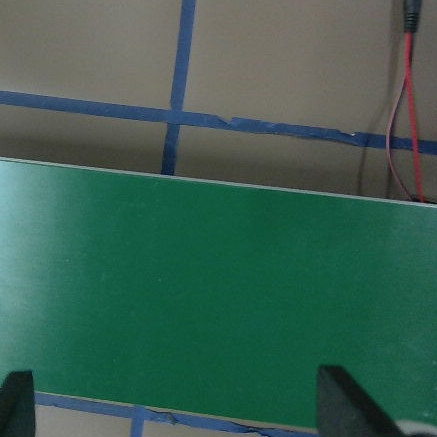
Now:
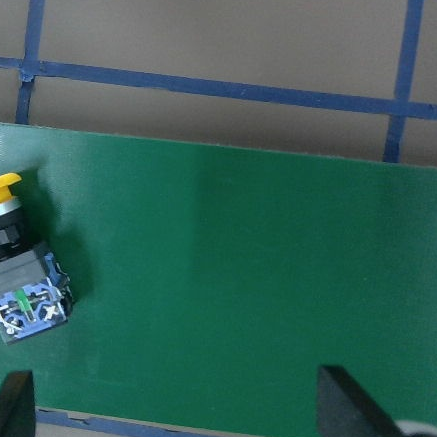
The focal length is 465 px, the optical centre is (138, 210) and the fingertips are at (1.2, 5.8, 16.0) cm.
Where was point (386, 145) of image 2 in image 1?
[165, 149]
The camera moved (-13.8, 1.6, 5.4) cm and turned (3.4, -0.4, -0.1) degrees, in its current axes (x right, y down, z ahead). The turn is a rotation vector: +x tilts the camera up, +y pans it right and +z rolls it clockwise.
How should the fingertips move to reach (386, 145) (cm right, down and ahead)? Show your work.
Same point in image 1: (165, 149)
Lens distortion: small
With the camera's turn undone = (165, 149) rotated by (-3.4, 0.4, 0.1) degrees = (168, 177)
Shift in x = 168 − 386 = -218 px
Pixels from centre = 168 − 138 = 30 px
Depth = (focal length × move right − pixels from centre × move ahead) ÷ shift = (465 × (-13.8) − 30 × 5.4) ÷ (-218) = (-6417 − 162) ÷ (-218) = -6579 ÷ (-218) = 30.2 cm
Right of the camera = (x − centre x) × depth ÷ focal length = (386 − 138) × 30.2 ÷ 465 = 16.1 cm
Down from the camera = (y − centre y) × depth ÷ focal length = (145 − 210) × 30.2 ÷ 465 = -4.2 cm
From the fingertips = (right, down, depth) − fingertips = (16.1, -4.2, 30.2) − (1.2, 5.8, 16.0) = (14.9, -10.0, 14.2) cm
Would the fingertips close on that exact spot? no
